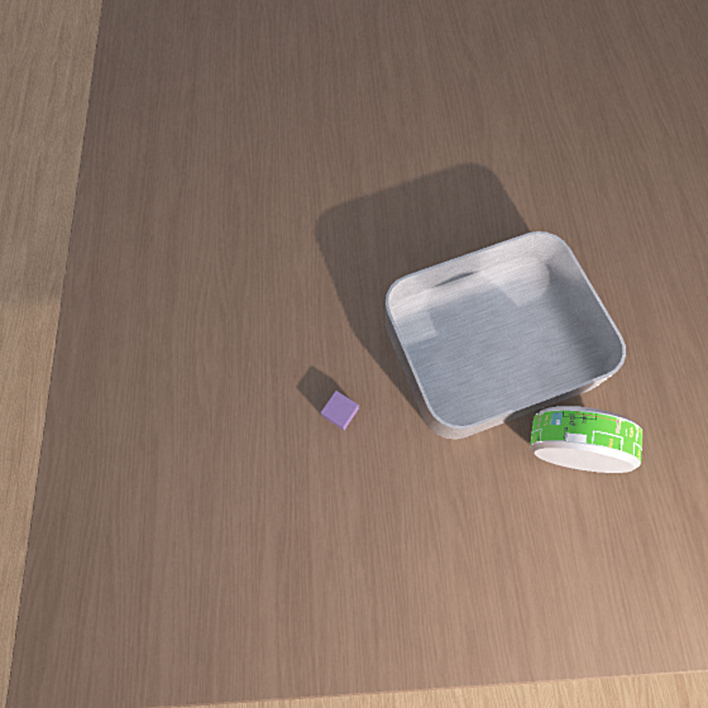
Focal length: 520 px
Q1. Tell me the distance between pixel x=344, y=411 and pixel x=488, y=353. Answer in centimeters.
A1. 15.4 centimeters

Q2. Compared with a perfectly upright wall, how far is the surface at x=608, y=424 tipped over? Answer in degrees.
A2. 86 deg

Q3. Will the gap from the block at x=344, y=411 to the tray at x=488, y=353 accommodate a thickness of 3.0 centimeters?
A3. Yes

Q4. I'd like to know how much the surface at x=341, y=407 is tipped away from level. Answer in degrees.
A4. 0 deg

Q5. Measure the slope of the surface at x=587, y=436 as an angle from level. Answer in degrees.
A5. 16 deg

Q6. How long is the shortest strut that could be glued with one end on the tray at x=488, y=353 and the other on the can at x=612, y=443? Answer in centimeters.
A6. 0.7 centimeters

